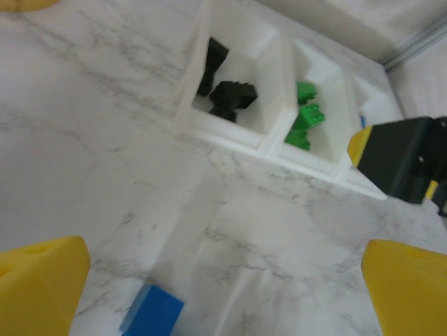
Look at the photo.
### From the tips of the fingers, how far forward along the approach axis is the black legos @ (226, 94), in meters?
Still 0.270 m.

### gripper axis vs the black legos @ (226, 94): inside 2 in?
yes

